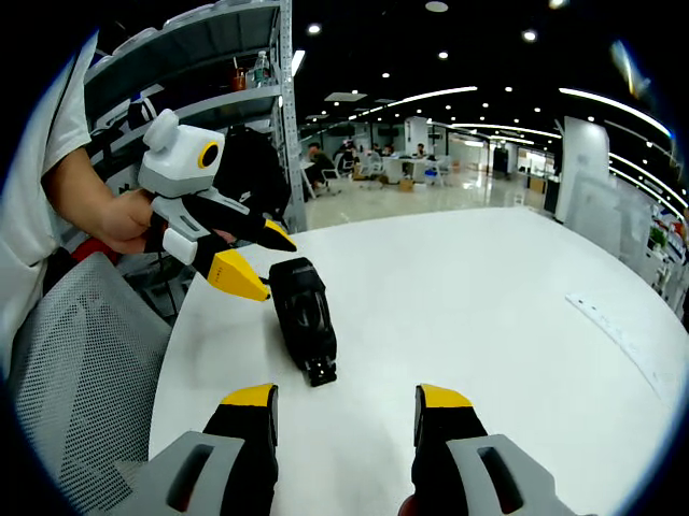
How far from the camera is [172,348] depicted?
0.747 feet

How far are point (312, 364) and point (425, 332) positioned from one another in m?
0.130

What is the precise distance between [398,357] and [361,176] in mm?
5479

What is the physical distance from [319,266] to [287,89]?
2.776 ft

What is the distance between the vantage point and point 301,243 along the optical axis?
49.9cm

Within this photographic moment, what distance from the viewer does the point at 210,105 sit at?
601 millimetres

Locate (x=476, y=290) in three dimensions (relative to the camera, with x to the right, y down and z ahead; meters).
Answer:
(0.190, 0.028, 0.298)

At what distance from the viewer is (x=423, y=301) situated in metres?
0.291

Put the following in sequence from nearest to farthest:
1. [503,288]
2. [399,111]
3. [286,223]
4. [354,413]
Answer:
1. [354,413]
2. [503,288]
3. [286,223]
4. [399,111]

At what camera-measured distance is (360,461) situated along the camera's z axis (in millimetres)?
125

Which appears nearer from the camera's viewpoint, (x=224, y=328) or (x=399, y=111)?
(x=224, y=328)

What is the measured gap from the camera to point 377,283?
33.8cm

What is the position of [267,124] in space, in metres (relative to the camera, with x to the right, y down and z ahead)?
(-0.616, -1.139, 1.411)

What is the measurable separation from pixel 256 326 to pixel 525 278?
429 mm

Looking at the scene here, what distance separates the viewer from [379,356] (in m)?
0.220

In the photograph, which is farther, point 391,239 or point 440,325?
point 391,239

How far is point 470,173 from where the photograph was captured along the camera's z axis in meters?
4.728
